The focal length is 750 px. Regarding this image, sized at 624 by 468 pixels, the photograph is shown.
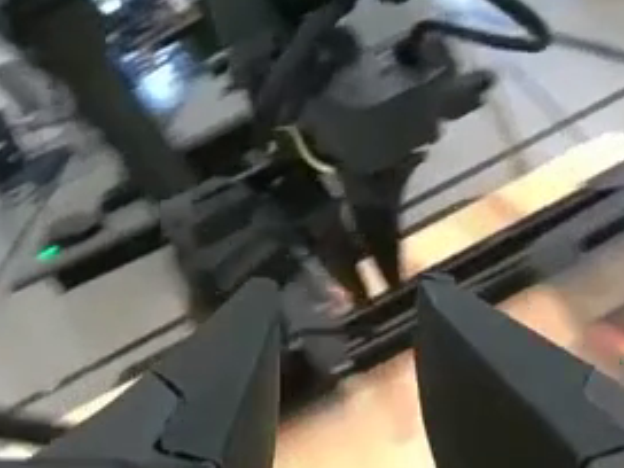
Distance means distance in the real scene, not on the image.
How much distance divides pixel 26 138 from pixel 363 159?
4135 millimetres

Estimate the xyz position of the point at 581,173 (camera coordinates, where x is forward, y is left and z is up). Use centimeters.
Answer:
(74.0, -26.6, 6.1)

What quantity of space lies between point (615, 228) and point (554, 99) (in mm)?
2538

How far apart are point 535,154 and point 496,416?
2.686 m

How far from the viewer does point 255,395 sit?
0.237 ft

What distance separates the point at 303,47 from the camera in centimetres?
34.7

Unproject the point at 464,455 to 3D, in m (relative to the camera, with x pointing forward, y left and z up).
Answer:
(0.088, -0.017, -0.025)

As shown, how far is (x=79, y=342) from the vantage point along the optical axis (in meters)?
3.111

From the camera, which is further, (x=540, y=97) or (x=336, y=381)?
(x=540, y=97)

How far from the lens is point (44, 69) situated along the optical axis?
0.533m

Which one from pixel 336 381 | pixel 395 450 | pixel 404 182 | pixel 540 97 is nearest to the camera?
pixel 404 182

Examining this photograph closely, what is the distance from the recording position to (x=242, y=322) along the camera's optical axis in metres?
0.089

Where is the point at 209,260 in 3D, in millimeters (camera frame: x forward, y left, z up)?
(574, 79, -20)

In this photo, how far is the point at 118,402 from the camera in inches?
2.70

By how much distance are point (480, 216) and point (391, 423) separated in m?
0.276

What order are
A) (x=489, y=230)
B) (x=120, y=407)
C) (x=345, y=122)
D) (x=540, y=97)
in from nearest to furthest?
1. (x=120, y=407)
2. (x=345, y=122)
3. (x=489, y=230)
4. (x=540, y=97)

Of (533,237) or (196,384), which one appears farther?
(533,237)

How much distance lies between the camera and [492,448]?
8.0cm

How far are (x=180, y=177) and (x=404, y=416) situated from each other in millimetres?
254

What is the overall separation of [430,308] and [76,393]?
2918 mm

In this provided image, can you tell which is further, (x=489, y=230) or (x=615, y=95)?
(x=615, y=95)

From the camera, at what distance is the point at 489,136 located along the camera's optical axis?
2.919 metres

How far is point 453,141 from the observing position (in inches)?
120.71
